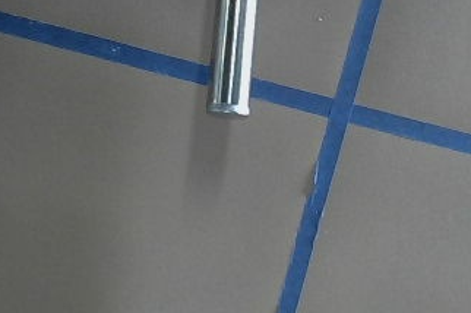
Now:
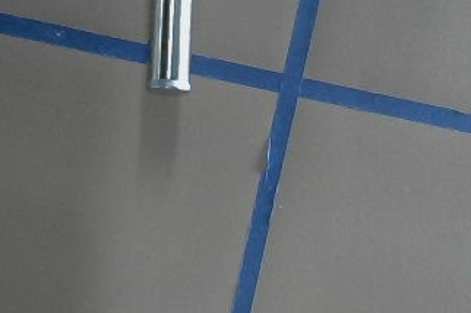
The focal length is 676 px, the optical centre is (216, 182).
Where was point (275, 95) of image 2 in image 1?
[325, 120]
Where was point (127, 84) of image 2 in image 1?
[182, 103]
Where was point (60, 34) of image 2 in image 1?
[116, 50]
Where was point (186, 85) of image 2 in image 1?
[245, 110]
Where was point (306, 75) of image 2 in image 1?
[357, 101]
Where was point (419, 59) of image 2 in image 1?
[469, 90]
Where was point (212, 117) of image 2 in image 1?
[262, 139]
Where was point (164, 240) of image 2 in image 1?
[208, 259]
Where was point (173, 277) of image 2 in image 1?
[215, 295]
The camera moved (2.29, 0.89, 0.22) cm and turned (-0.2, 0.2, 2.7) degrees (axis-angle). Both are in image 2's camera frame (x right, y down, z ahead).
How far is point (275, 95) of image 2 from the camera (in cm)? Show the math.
Match in image 1: (325, 120)
Lens distortion: small
Corrected for the turn = (325, 120) rotated by (0.2, -0.2, -2.7) degrees = (320, 113)
Disparity in x = 320 − 275 = 45 px
Pixels from centre = 320 − 216 = 104 px
Depth = (focal length × move right − pixels from centre × move ahead) / disparity = (676 × 2.29 − 104 × 0.22) / 45 = (1548.04 − 22.88) / 45 = 1525.16 / 45 = 33.9 cm
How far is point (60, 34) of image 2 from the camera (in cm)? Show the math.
Match in image 1: (116, 50)
Lens distortion: small
Corrected for the turn = (116, 50) rotated by (0.2, -0.2, -2.7) degrees = (107, 52)
Disparity in x = 107 − 60 = 47 px
Pixels from centre = 107 − 216 = -109 px
Depth = (focal length × move right − pixels from centre × move ahead) / disparity = (676 × 2.29 − (-109) × 0.22) / 47 = (1548.04 − (-23.98)) / 47 = 1572.02 / 47 = 33.4 cm
